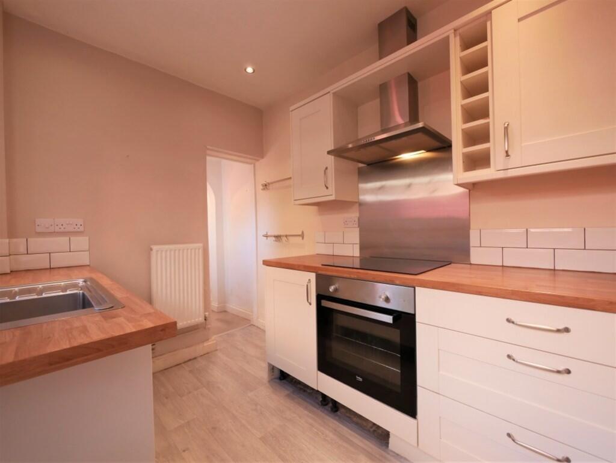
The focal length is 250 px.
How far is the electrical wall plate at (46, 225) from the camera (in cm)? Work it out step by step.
Edges: (35, 225), (54, 225)
Physical size ≈ 13.2 cm
Size in pixels = 54 - 35 = 19 px
Depth = focal length * physical size / size in pixels = 250 * 13.2 / 19 = 173.7 cm
